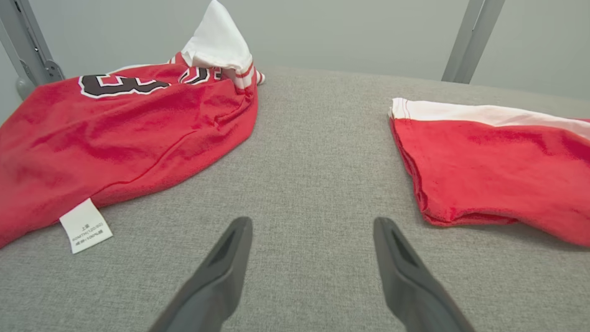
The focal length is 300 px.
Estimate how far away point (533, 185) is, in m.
0.226
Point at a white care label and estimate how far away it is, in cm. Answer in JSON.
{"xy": [83, 222], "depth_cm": 20.7}
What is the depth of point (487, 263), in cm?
20.8
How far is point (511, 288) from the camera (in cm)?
19.7
